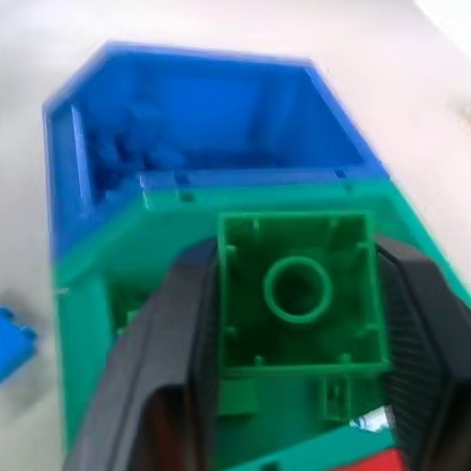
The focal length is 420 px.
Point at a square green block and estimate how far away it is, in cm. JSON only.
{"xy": [301, 310], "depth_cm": 8.7}
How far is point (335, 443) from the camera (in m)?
0.14
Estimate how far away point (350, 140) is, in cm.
26.5
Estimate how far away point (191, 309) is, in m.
0.07
